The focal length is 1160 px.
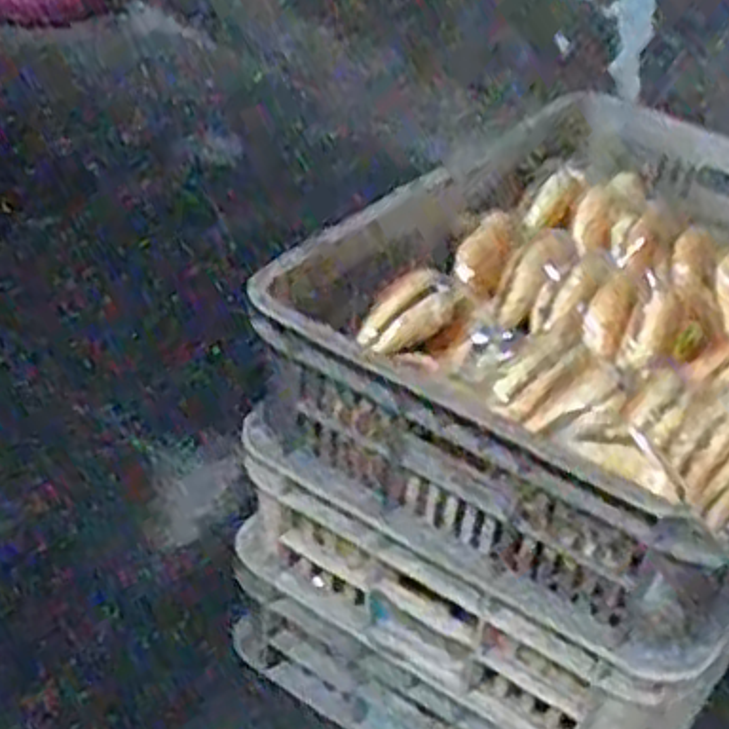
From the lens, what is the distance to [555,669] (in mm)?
882

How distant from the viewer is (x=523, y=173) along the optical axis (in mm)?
1261

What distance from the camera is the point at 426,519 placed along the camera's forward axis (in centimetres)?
89.6

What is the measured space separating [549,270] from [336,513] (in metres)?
0.33

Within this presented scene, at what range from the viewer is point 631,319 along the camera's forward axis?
3.467 feet

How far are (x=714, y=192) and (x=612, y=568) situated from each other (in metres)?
0.60

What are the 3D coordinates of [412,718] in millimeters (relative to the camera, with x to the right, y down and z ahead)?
(44, 320, 1036)

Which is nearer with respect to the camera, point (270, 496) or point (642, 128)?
point (270, 496)

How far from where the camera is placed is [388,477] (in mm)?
930

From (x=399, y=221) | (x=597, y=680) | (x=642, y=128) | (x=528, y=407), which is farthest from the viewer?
(x=642, y=128)

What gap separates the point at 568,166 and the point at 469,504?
563 mm

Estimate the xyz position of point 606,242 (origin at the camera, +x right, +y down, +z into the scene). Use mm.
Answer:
(248, -125, 1183)

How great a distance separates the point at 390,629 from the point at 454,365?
238 millimetres

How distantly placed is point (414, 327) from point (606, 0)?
973 mm

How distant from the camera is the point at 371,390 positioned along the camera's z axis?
901 millimetres

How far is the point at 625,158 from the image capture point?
1331 mm

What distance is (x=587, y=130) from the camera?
52.32 inches

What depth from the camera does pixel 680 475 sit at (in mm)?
891

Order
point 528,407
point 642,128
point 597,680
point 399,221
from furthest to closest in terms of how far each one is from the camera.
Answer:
point 642,128
point 399,221
point 528,407
point 597,680

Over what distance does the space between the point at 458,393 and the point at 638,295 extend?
0.759 ft

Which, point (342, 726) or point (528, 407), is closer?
point (528, 407)

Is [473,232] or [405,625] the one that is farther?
[473,232]

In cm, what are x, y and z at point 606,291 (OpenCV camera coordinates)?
(23.0, -6.9, 109.5)
